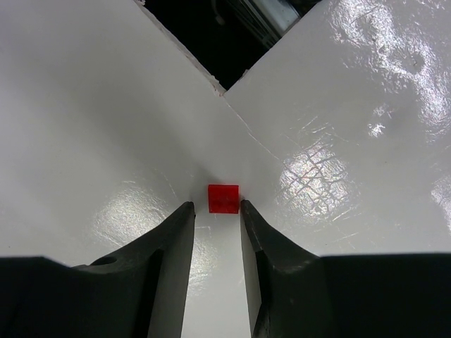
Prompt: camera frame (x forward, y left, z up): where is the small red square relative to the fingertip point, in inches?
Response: (0.0, -0.1, 0.2)

